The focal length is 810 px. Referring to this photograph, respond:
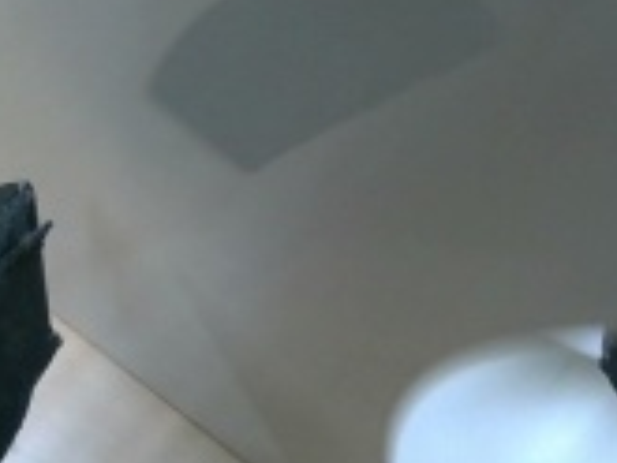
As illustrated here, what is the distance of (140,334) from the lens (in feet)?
0.50

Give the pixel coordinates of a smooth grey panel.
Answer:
(454, 87)

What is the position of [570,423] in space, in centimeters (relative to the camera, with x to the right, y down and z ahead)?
(5.3, 3.9, 16.6)

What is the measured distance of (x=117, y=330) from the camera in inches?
6.15

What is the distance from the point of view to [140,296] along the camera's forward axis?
14.1 cm

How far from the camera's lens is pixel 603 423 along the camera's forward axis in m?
0.17

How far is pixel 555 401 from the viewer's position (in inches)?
6.65

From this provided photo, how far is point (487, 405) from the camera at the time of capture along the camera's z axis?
16.8cm

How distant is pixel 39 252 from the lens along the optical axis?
0.332 ft

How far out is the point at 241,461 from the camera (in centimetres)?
15.9
